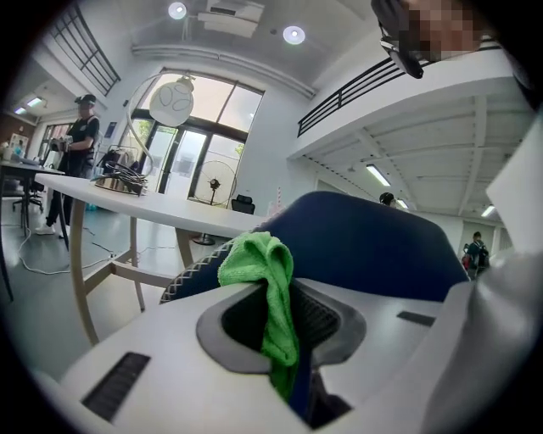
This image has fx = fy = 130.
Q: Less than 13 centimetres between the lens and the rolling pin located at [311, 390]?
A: I can't find the rolling pin in this picture.
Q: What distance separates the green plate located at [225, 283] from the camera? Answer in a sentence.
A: There isn't a green plate in this view.
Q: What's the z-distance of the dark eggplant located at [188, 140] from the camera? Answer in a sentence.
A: I'd need a view that shows the dark eggplant, and this one doesn't.
